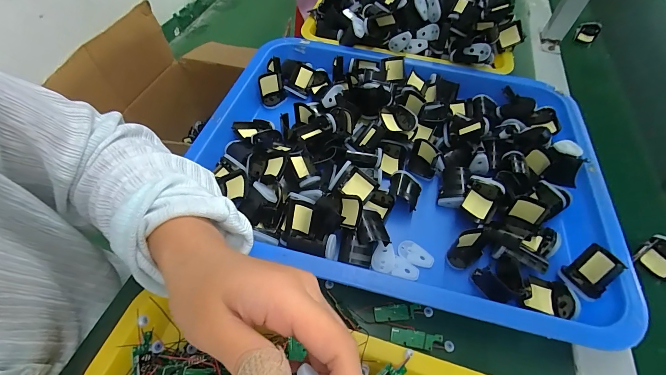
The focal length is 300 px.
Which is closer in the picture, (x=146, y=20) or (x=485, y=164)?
(x=485, y=164)

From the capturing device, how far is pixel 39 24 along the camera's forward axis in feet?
3.85

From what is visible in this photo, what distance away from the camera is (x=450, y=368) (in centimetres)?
22.4

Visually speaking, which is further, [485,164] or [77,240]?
[485,164]

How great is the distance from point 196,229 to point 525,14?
0.74 meters

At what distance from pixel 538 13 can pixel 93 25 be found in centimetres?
171.1

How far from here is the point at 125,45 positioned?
0.86 meters

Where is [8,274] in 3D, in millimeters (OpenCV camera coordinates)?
(-208, 56, 193)

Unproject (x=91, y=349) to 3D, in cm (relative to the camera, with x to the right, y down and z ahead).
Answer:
(-19.9, 13.4, 24.9)

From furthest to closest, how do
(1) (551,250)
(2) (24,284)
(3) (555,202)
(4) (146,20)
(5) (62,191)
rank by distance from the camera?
1. (4) (146,20)
2. (3) (555,202)
3. (1) (551,250)
4. (5) (62,191)
5. (2) (24,284)

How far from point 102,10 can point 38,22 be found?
31.2 cm

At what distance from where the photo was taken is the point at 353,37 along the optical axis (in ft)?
1.48

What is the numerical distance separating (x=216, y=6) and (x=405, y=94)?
7.795 ft

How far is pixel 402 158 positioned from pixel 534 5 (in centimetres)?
54.0

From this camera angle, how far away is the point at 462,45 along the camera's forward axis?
437mm

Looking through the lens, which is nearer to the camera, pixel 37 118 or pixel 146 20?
pixel 37 118

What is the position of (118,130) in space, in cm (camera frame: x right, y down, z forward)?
(-18.5, -4.9, 25.9)

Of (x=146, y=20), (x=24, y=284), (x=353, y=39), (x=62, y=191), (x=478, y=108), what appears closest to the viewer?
(x=24, y=284)

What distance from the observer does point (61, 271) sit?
25.5 cm

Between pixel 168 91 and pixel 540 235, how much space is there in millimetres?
1212

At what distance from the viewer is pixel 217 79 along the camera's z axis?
1085 millimetres

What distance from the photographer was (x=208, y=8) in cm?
208.9

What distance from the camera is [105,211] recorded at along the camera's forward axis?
0.750ft
